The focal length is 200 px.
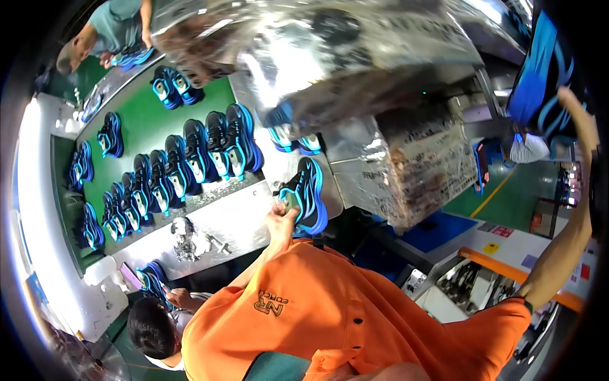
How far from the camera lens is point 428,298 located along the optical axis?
879mm

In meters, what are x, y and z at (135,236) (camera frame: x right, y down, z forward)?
(-0.852, 0.215, 0.680)

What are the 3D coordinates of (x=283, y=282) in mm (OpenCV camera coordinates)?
(-33, 133, 271)

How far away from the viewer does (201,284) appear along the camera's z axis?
32.79 inches

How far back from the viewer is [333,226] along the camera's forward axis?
162.3 centimetres

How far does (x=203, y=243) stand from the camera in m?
0.69

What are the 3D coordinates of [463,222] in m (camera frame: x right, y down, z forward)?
(1.184, 0.211, 1.093)

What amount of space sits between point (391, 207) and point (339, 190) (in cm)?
37.9

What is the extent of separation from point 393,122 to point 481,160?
5.361 feet

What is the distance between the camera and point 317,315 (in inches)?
8.56

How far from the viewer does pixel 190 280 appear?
2.654ft

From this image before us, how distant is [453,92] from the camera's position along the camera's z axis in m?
0.35

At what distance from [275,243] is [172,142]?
1.919ft

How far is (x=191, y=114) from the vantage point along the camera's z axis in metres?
0.69

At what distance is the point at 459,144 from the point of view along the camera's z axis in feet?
1.21
